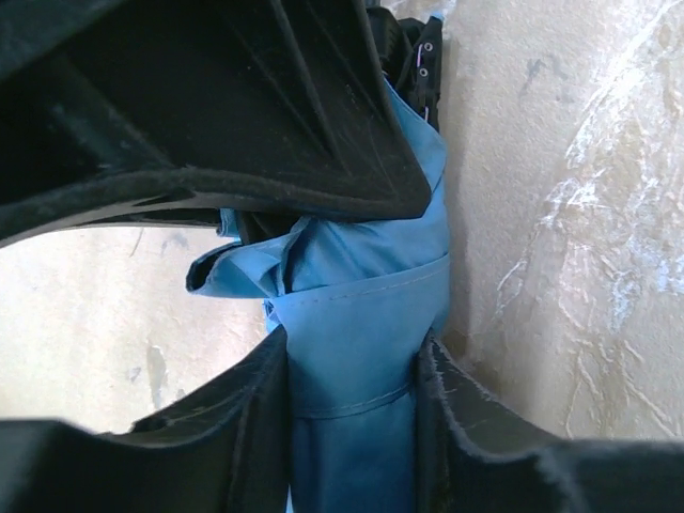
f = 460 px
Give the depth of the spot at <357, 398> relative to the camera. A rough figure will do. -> about 12 cm
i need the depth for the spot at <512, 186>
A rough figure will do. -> about 14 cm
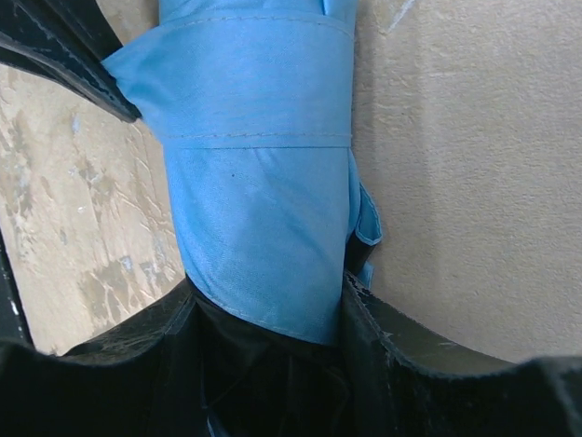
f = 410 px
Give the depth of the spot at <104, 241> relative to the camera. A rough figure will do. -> about 21 cm
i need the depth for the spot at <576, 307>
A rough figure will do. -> about 12 cm
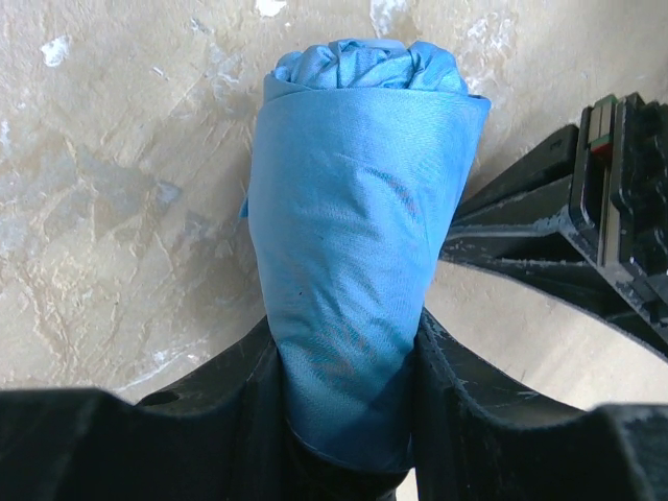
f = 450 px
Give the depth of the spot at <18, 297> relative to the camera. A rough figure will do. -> about 16 cm
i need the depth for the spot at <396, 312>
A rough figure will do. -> about 11 cm
